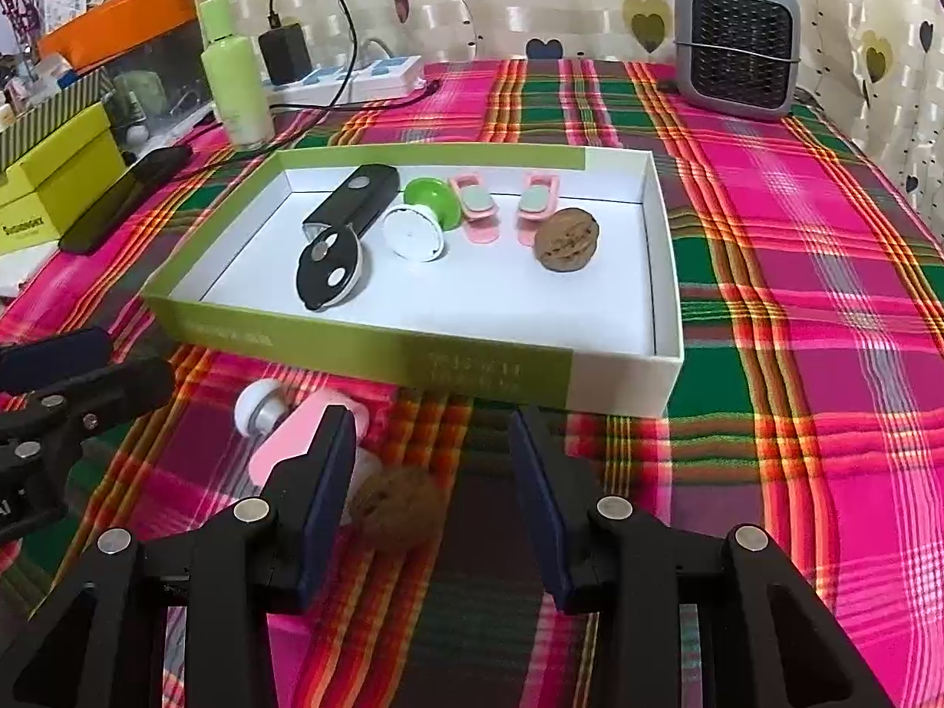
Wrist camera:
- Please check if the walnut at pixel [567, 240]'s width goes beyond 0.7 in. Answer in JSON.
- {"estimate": true}
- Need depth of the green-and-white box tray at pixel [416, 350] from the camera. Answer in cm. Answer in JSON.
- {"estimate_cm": 16.7}
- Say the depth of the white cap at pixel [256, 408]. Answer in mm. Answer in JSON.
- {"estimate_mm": 165}
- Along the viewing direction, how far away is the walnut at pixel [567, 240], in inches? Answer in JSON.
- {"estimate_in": 8.1}
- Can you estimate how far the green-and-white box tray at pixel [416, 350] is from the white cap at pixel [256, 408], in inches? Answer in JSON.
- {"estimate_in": 2.5}
